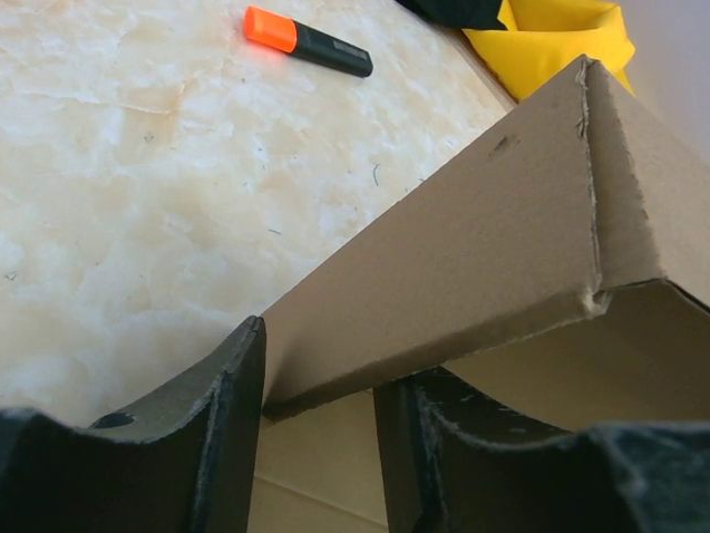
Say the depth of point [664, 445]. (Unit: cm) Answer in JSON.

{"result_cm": 3.4}

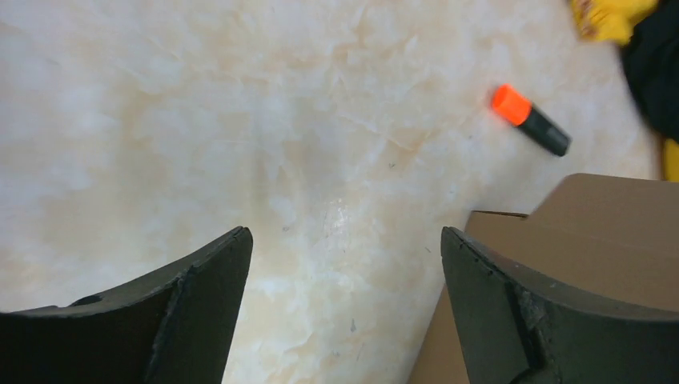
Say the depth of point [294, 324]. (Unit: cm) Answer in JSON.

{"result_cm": 25.9}

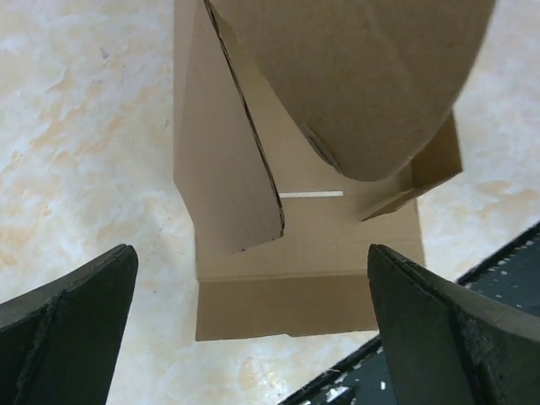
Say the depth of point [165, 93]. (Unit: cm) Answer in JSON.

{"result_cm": 32.8}

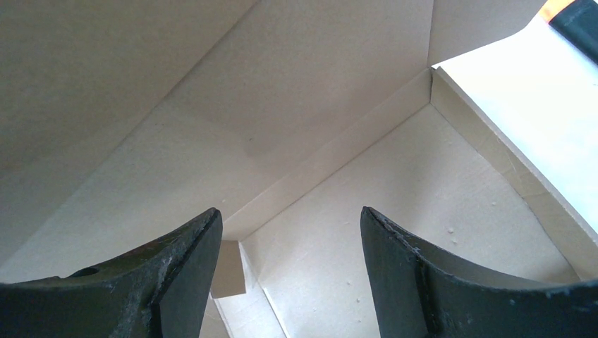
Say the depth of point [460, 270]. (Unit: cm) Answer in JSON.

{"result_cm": 7.6}

